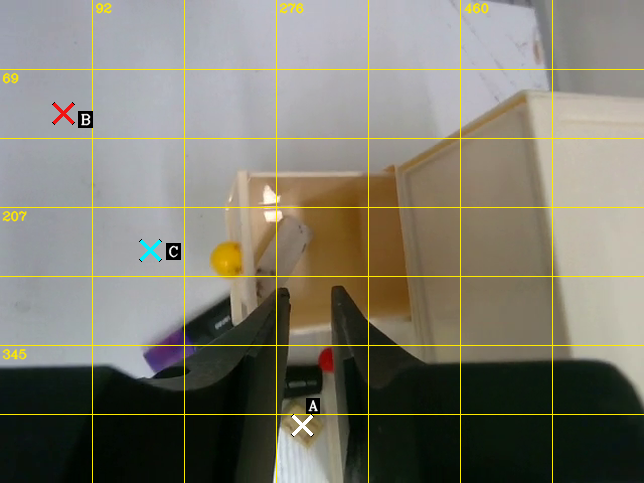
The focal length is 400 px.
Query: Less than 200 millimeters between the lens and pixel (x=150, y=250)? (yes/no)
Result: no
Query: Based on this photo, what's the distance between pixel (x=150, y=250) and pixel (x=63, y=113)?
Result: Approximately 119 millimeters.
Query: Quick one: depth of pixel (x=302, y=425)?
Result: Looks like 316 millimeters.
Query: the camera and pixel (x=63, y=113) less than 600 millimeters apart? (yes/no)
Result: yes
